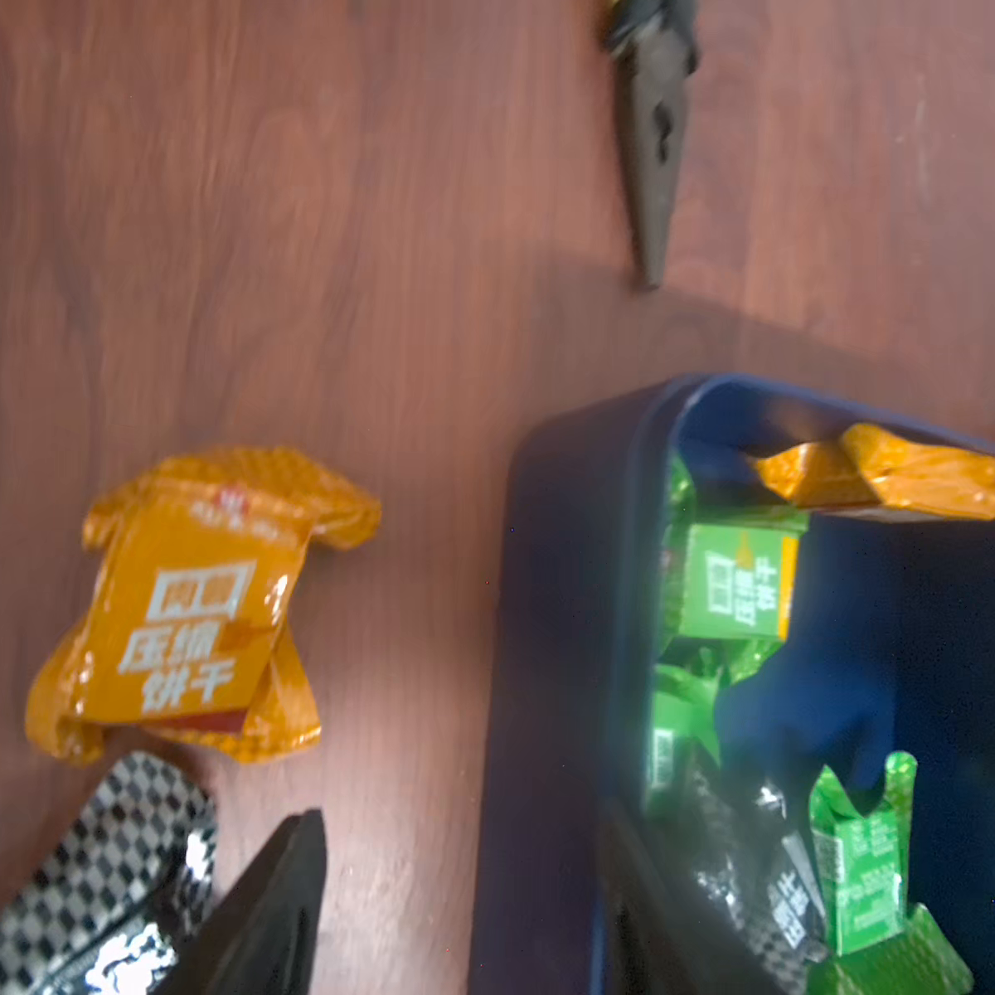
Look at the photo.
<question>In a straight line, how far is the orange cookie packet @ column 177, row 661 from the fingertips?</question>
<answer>Distance is 6.0 centimeters.</answer>
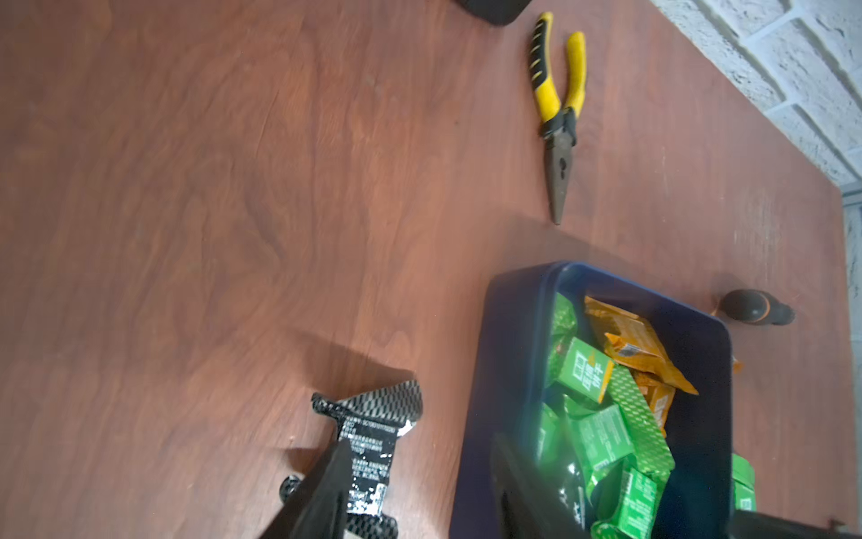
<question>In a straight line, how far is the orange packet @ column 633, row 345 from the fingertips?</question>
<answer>Distance is 19.6 centimeters.</answer>
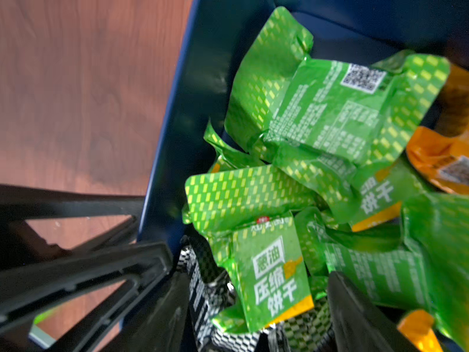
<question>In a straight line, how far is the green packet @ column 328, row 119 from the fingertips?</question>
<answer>Distance is 7.8 centimeters.</answer>
